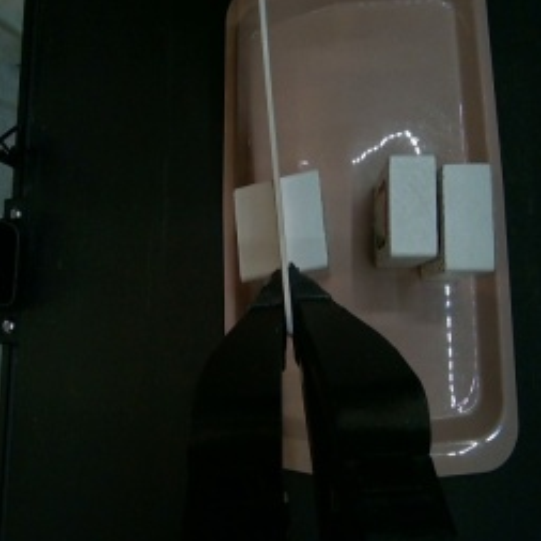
Not the pixel distance, the real one: how far is point column 450, row 373 from point column 430, row 488?
Answer: 13.6 cm.
How far off is point column 90, row 390 from whoever took this picture?
Answer: 20.8 cm.
How far does point column 16, row 199 lie from the point of view of this shot?
Answer: 22.5 cm.
Need depth of point column 450, row 373 from the camera.
Answer: 18.5 cm.
nearer the camera? point column 11, row 467 or point column 430, row 488
Answer: Point column 430, row 488.
Please report the distance between the lens and point column 377, row 287.
Answer: 19.3 cm.
the depth at point column 71, row 362?
Answer: 21.1 cm.
How long would a straight line from point column 377, row 287 to point column 16, row 199 be?
Answer: 23.9 cm.
